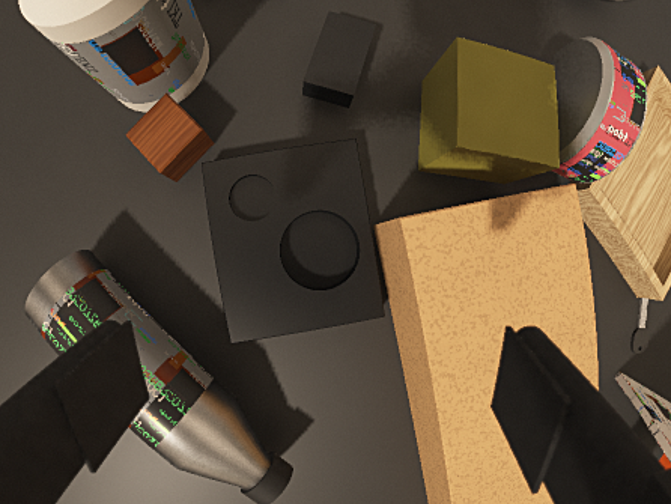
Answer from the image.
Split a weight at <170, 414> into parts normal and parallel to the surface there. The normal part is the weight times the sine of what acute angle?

~71°

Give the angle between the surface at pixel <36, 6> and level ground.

~57°

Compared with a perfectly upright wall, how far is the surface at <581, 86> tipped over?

~0°

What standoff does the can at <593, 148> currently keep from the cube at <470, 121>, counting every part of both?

~0.6 centimeters

